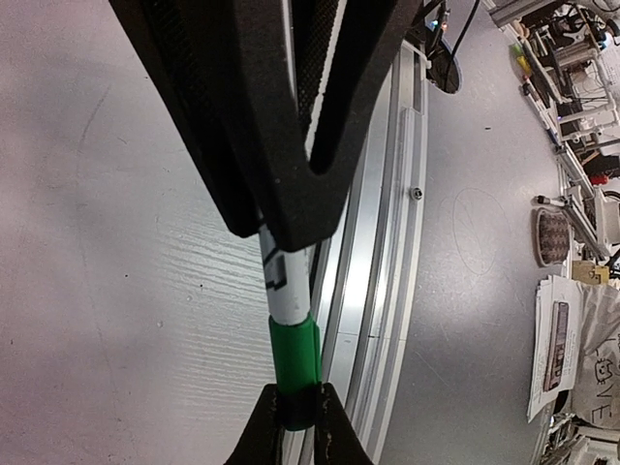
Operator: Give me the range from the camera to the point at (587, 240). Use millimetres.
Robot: 586 millimetres.
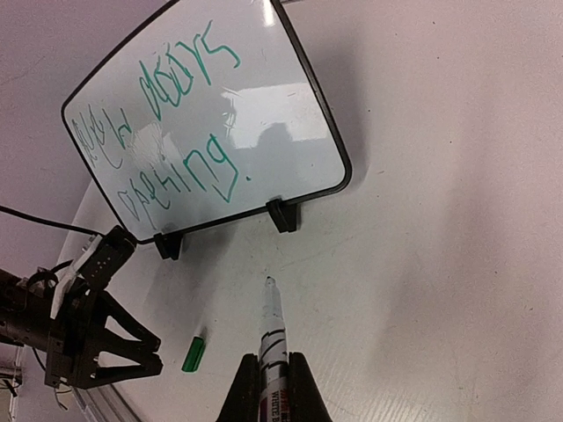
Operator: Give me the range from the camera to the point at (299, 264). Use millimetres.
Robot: 274 millimetres.
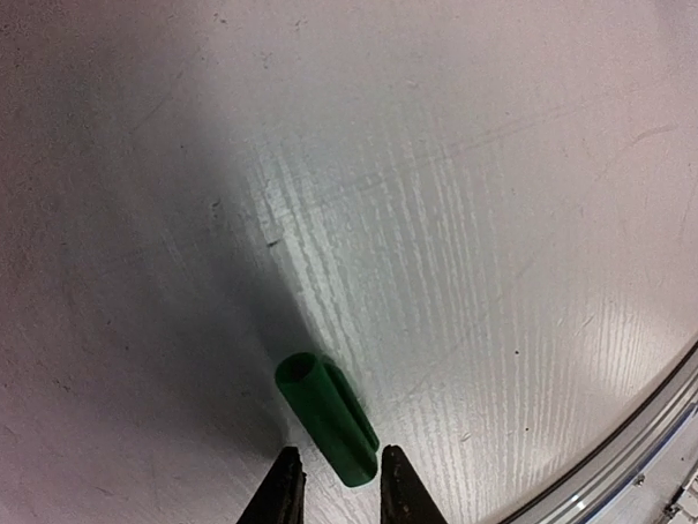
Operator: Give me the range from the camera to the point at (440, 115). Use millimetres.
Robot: 80 millimetres.
